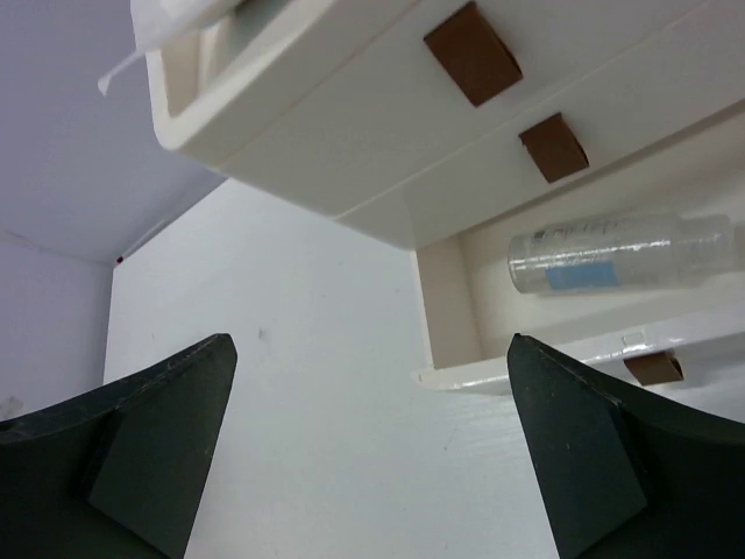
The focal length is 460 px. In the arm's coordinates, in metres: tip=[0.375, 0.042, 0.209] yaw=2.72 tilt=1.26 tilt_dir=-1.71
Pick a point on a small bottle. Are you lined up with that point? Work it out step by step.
Small bottle: at (653, 249)
Going straight down, the gripper lands at: (579, 379)
Error right in the picture ~ 0.060 m
Error up in the picture ~ 0.064 m
Picture right, in the arm's axes = (cos(yaw), sin(yaw)) = (cos(2.72), sin(2.72)) = (-0.912, 0.409)
Picture up, in the arm's axes = (-sin(yaw), cos(yaw)) = (-0.409, -0.912)
Move = error right * picture right + error up * picture up = 0.060 * (-0.912, 0.409) + 0.064 * (-0.409, -0.912) = (-0.081, -0.034) m
Goal = tip + move = (0.375, 0.042) + (-0.081, -0.034) = (0.294, 0.008) m
Distance to move = sqrt((-0.081)**2 + (-0.034)**2) = 0.088 m
Lined up (within 0.02 m)? 0.088 >= 0.02, so no
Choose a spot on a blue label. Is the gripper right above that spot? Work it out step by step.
Blue label: at (598, 274)
Going straight down, the gripper lands at: (579, 379)
Error right in the picture ~ 0.031 m
Error up in the picture ~ 0.056 m
Picture right, in the arm's axes = (cos(yaw), sin(yaw)) = (cos(2.72), sin(2.72)) = (-0.912, 0.409)
Picture up, in the arm's axes = (-sin(yaw), cos(yaw)) = (-0.409, -0.912)
Move = error right * picture right + error up * picture up = 0.031 * (-0.912, 0.409) + 0.056 * (-0.409, -0.912) = (-0.051, -0.038) m
Goal = tip + move = (0.375, 0.042) + (-0.051, -0.038) = (0.324, 0.004) m
Distance to move = sqrt((-0.051)**2 + (-0.038)**2) = 0.064 m
Lined up (within 0.02 m)? 0.064 >= 0.02, so no
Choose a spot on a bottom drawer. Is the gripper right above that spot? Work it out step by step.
Bottom drawer: at (689, 175)
Going straight down, the gripper lands at: (579, 379)
Error right in the picture ~ 0.082 m
Error up in the picture ~ 0.118 m
Picture right, in the arm's axes = (cos(yaw), sin(yaw)) = (cos(2.72), sin(2.72)) = (-0.912, 0.409)
Picture up, in the arm's axes = (-sin(yaw), cos(yaw)) = (-0.409, -0.912)
Move = error right * picture right + error up * picture up = 0.082 * (-0.912, 0.409) + 0.118 * (-0.409, -0.912) = (-0.123, -0.074) m
Goal = tip + move = (0.375, 0.042) + (-0.123, -0.074) = (0.252, -0.032) m
Distance to move = sqrt((-0.123)**2 + (-0.074)**2) = 0.144 m
Lined up (within 0.02 m)? 0.144 >= 0.02, so no
